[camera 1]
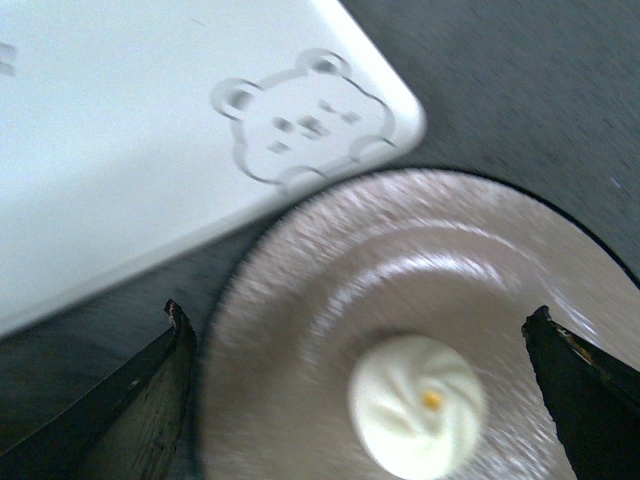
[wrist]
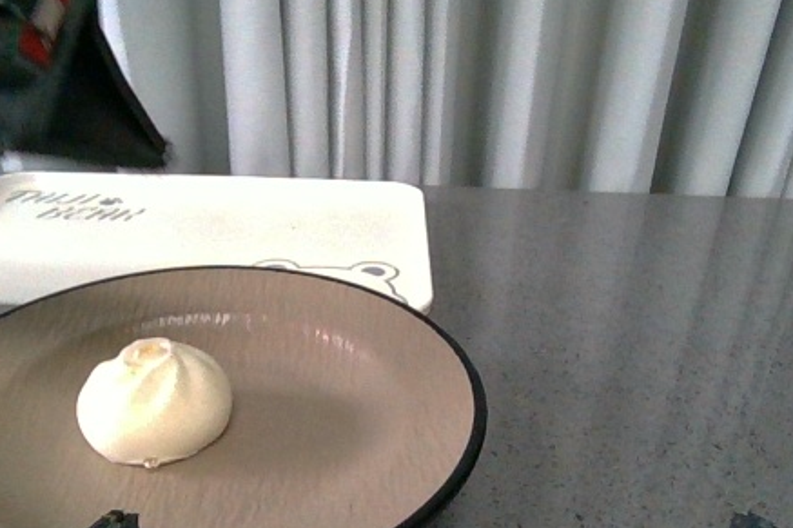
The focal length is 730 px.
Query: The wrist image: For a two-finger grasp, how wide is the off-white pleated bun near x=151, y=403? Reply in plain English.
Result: The physical width of the off-white pleated bun near x=151, y=403 comes out to 58 millimetres.
